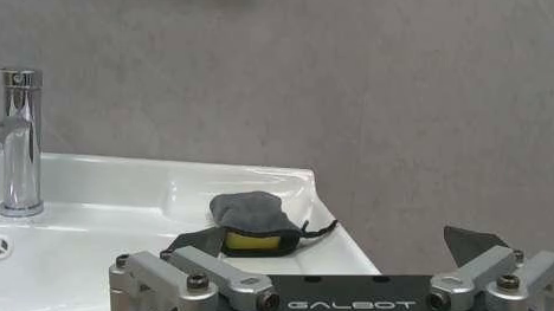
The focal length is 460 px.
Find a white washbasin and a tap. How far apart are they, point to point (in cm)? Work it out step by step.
White washbasin: pixel (25, 279), depth ≈ 55.8 cm
Tap: pixel (14, 136), depth ≈ 58.3 cm
Gap across the image ≈ 17.7 cm
Depth gap = 58.3 - 55.8 = 2.5 cm
Total distance = √(gap across the image² + depth gap²) = √(17.7² + 2.5²) = 17.9 cm
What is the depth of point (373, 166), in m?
0.791
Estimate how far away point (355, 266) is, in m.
0.463
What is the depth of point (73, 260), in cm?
57.2
